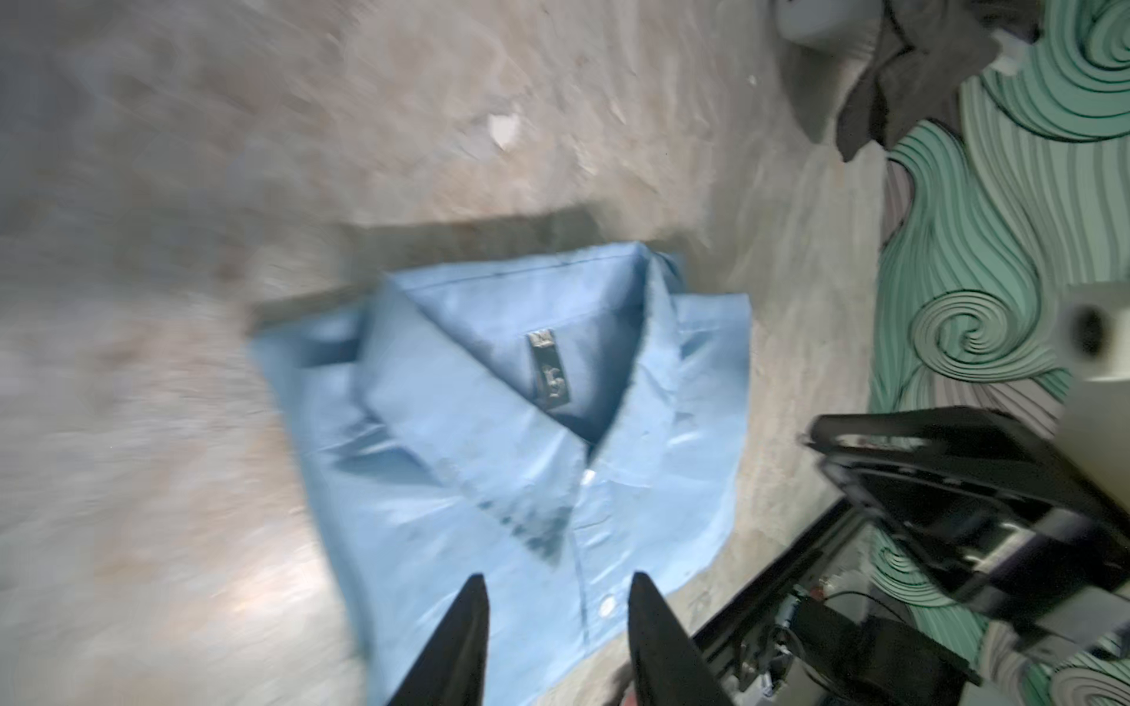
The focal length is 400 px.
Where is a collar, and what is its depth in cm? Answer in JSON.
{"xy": [492, 447], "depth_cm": 17.2}
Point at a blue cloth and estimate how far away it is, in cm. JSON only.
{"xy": [461, 481], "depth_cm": 16.8}
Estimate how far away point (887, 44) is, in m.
0.26
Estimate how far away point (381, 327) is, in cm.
16.0
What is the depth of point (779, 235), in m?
0.38
